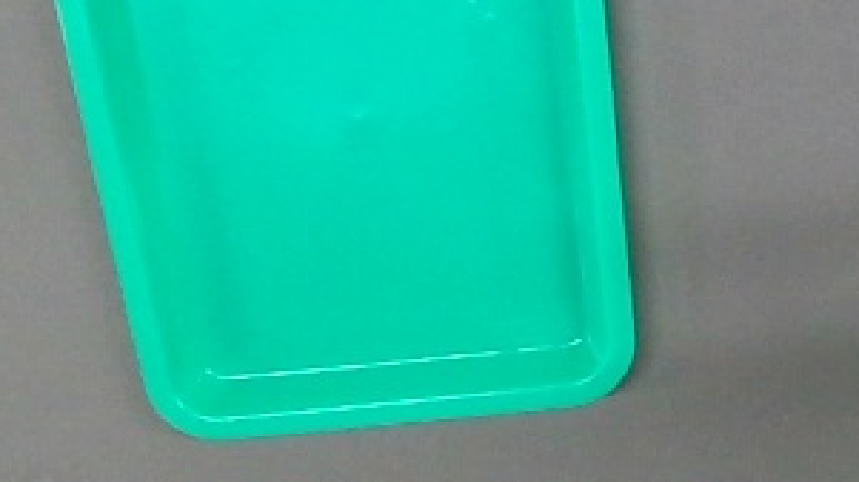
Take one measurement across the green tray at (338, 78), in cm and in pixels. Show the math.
True size: about 26.5 cm
Opposite edges: (84, 123), (611, 64)
Size in pixels = sqrt((611 - 84)^2 + (123 - 64)^2) = 530 px
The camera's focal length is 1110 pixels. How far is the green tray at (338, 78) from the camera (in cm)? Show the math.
Depth = focal length * true size / size in pixels = 1110 * 26.5 / 530 = 55.5 cm
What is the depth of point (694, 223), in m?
0.591
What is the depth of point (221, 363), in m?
0.615
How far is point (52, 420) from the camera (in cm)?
63.0
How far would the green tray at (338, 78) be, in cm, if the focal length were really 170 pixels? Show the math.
Depth = focal length * true size / size in pixels = 170 * 26.5 / 530 = 8.5 cm
